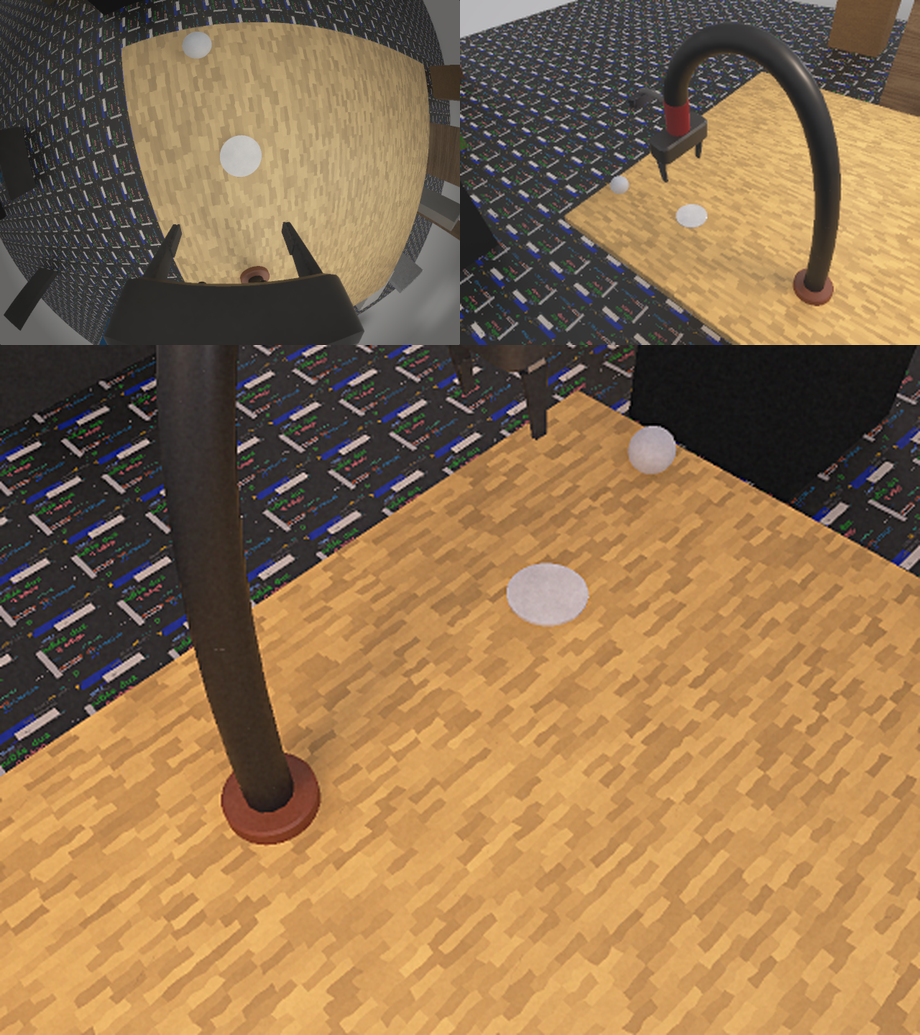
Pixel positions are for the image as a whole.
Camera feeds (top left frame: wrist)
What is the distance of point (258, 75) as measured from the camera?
0.33 m

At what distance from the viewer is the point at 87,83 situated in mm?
908

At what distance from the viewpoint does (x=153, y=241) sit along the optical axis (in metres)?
1.31

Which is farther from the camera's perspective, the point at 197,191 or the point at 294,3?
the point at 294,3

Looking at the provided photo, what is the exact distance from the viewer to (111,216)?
1210mm

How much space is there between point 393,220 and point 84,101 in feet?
6.47

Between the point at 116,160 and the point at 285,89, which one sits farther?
the point at 116,160

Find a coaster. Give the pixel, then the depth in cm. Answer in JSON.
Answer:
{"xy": [240, 156], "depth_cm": 37.4}

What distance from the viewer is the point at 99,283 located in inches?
55.87

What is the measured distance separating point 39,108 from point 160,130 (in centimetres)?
172.4

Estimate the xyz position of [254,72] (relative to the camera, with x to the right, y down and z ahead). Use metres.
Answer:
(0.050, -0.208, 0.332)

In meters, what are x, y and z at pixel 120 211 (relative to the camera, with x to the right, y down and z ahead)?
(-0.864, 0.303, 1.204)

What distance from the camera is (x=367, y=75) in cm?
35.1

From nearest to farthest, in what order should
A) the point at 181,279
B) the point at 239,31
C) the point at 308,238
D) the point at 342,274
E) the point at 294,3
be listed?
the point at 239,31
the point at 308,238
the point at 342,274
the point at 294,3
the point at 181,279

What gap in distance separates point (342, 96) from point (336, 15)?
57.37 inches

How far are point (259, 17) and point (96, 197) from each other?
6.076 ft

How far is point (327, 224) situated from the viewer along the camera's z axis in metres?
0.46

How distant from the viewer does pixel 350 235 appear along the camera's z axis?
0.49 meters

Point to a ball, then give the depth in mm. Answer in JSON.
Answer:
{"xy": [197, 45], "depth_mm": 258}
